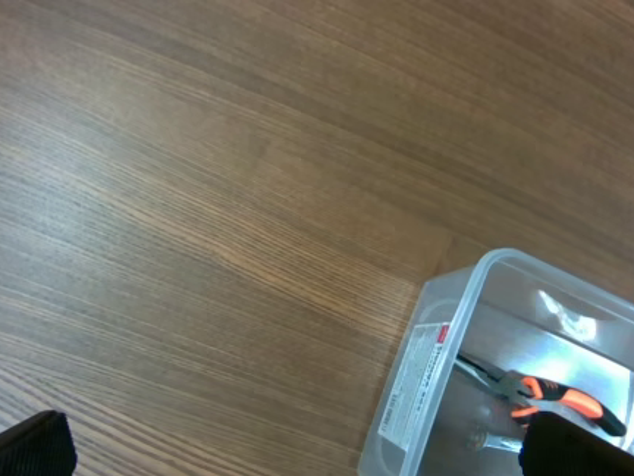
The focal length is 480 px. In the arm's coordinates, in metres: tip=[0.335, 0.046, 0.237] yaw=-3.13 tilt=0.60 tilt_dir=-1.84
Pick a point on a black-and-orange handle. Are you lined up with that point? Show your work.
Black-and-orange handle: pixel (546, 390)
Going straight down, the gripper lands at: (235, 354)
Error right in the image: about 0.239 m
Error up in the image: about -0.028 m
Image right, in the arm's axes = (cos(yaw), sin(yaw)) = (cos(-3.13), sin(-3.13)) = (-1.000, -0.012)
Image up, in the arm's axes = (-sin(yaw), cos(yaw)) = (0.012, -1.000)
Move = error right * image right + error up * image up = 0.239 * (-1.000, -0.012) + (-0.028) * (0.012, -1.000) = (-0.239, 0.025) m
Goal = tip + move = (0.335, 0.046) + (-0.239, 0.025) = (0.096, 0.071) m
Distance to move = sqrt((-0.239)^2 + 0.025^2) = 0.240 m
Lined up (within 0.02 m)? 0.240 >= 0.02, so no
